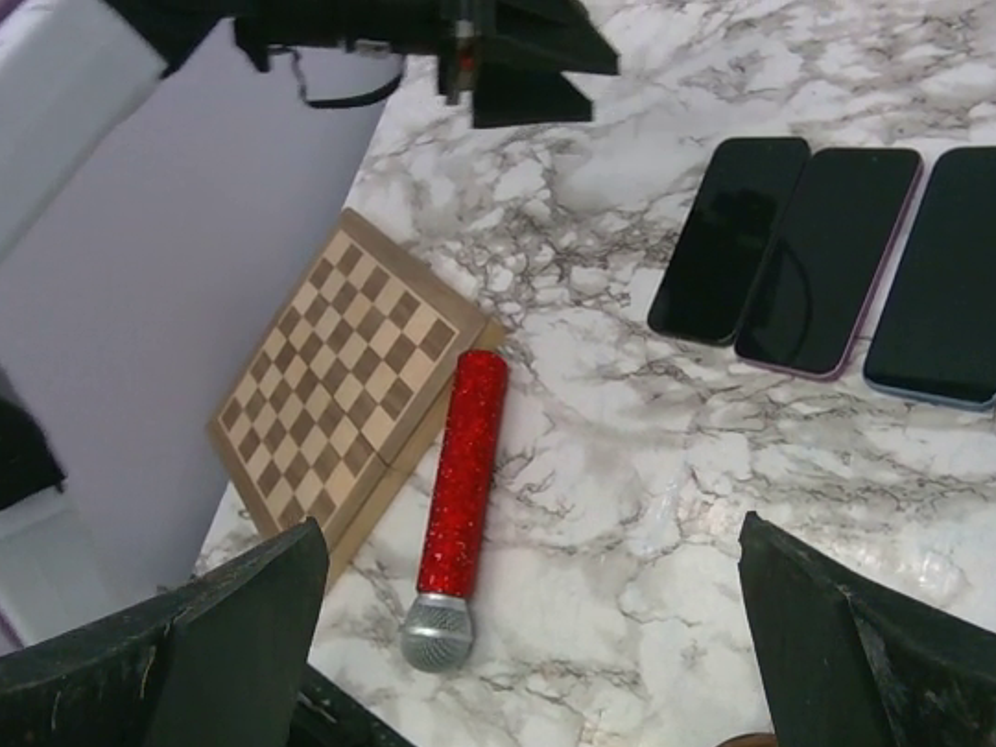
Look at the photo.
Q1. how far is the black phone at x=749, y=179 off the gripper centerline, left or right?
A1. 13.6 cm right.

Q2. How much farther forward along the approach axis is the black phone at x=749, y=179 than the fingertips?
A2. 36.4 cm.

